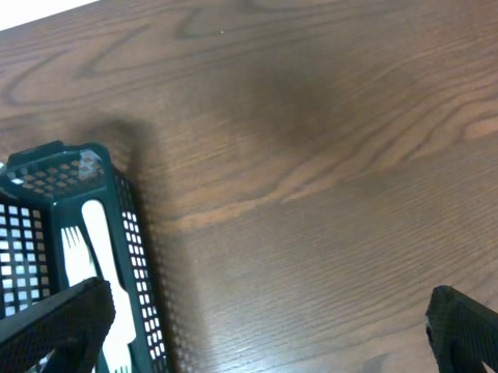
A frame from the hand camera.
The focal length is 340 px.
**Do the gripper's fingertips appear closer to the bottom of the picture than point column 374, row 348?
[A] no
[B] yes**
A

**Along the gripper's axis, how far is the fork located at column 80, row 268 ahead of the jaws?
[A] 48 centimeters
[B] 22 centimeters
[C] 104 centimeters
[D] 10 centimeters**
B

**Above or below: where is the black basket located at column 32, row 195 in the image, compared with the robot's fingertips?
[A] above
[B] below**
A

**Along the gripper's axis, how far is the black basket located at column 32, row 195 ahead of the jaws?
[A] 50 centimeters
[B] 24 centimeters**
B

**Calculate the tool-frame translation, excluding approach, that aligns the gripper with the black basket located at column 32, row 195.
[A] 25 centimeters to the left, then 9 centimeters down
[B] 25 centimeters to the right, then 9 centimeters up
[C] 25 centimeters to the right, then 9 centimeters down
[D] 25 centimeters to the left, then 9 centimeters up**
A

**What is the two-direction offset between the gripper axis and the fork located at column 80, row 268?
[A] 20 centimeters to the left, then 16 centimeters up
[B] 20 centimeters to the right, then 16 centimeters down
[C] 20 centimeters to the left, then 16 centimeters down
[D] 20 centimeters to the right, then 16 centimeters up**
C

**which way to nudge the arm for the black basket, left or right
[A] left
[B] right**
A

